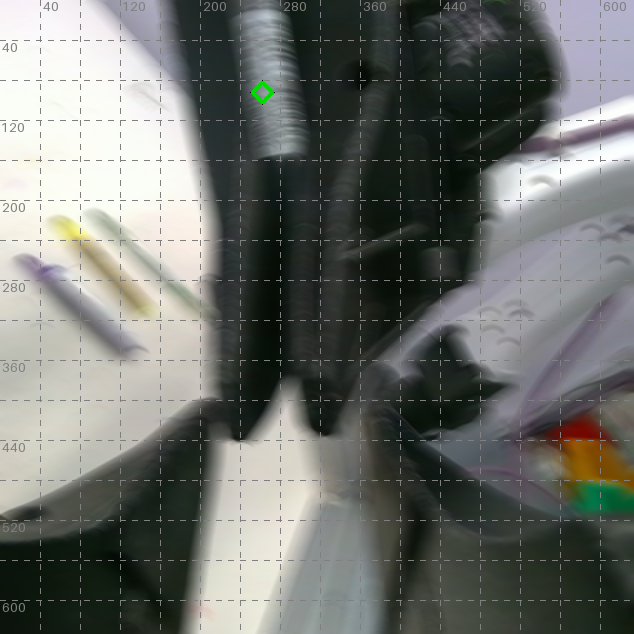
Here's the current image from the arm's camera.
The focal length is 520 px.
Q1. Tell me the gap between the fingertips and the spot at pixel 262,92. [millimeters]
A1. The gap is 83 millimeters.

